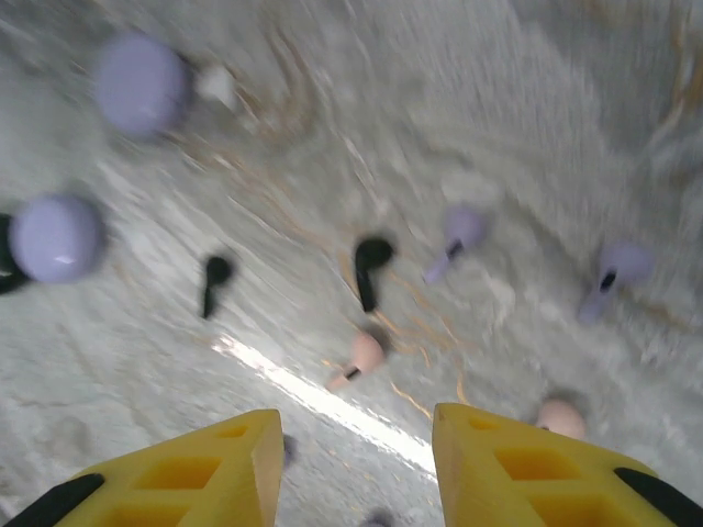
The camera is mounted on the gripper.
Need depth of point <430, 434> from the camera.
18.2 centimetres

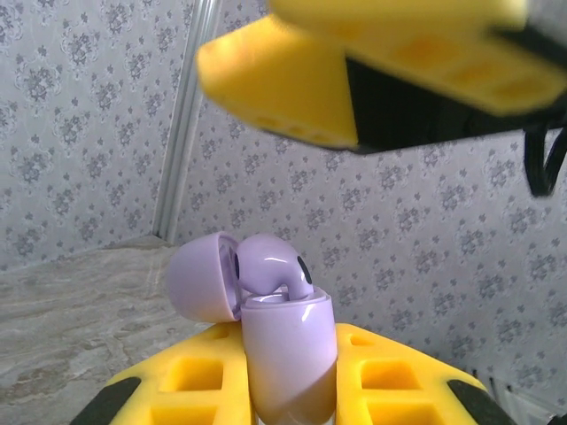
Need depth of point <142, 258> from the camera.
70.4 centimetres

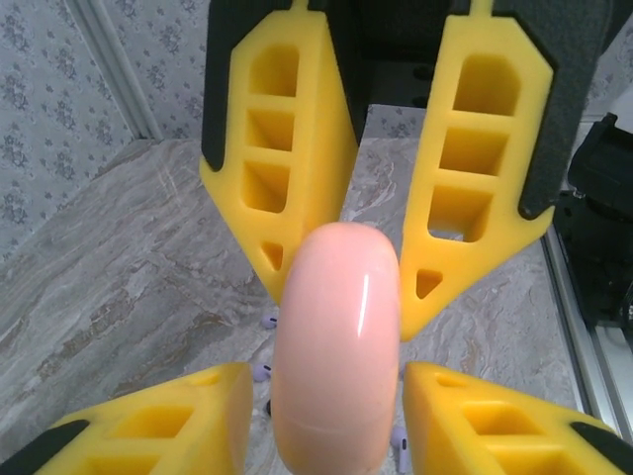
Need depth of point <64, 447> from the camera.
5.4 centimetres

